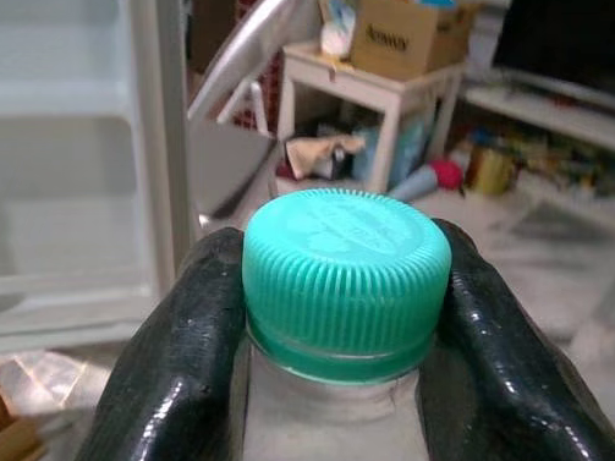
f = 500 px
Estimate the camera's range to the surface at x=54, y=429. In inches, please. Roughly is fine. That's 36 inches.
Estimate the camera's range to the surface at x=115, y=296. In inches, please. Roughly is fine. That's 28 inches.
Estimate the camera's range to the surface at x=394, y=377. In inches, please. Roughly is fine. That's 3 inches.
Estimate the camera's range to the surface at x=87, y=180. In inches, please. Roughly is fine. That's 26 inches.
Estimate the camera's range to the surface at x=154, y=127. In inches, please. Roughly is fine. That's 23 inches.
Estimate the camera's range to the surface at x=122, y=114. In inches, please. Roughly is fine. That's 22 inches.
